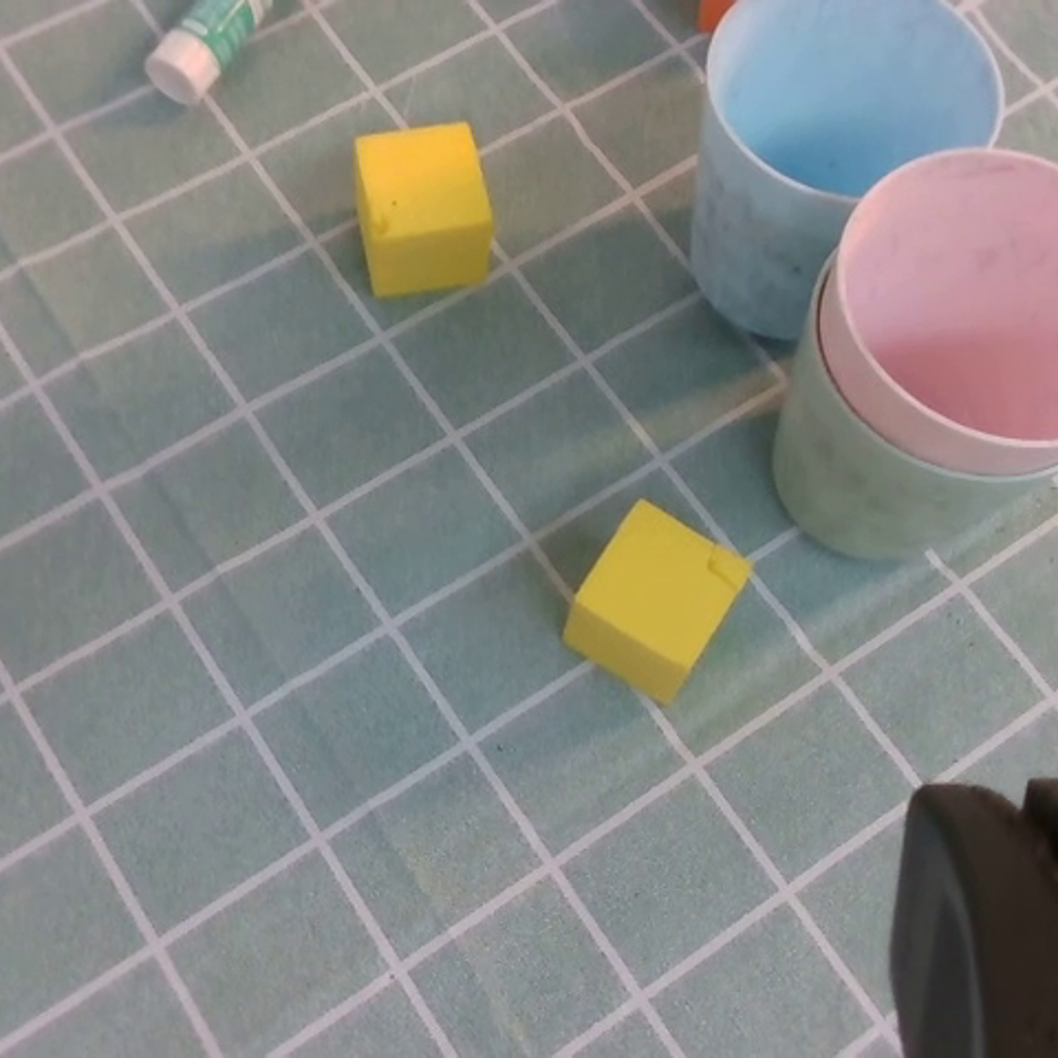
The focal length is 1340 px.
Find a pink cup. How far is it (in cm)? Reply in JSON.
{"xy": [1001, 311], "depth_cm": 35.0}
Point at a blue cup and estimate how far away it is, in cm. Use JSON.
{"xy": [829, 133], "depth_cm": 40.7}
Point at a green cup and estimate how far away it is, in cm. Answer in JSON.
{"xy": [873, 488], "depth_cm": 33.2}
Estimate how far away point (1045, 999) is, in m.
0.080
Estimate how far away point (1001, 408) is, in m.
0.365
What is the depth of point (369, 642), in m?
0.374
